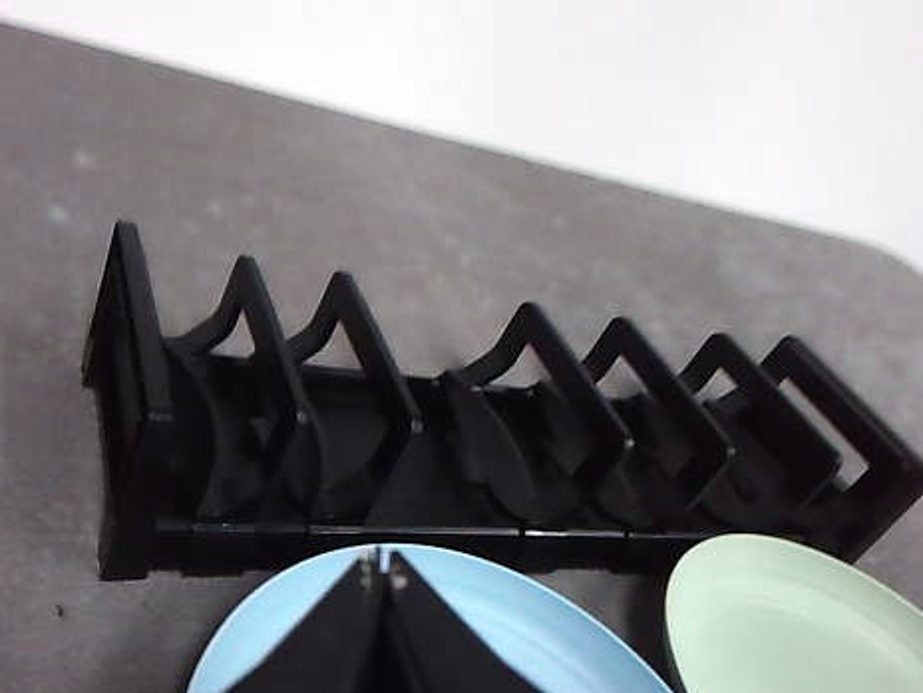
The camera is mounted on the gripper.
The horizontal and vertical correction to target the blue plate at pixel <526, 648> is 5.7 cm to the right and 14.9 cm down.
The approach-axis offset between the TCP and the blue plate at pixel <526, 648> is 20.0 cm.
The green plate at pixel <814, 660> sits 38.7 cm from the gripper's fingertips.
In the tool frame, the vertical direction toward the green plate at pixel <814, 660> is down.
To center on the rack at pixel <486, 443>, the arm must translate right.
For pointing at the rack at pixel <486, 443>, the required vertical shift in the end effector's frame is down.
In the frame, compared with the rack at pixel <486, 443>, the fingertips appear lower.
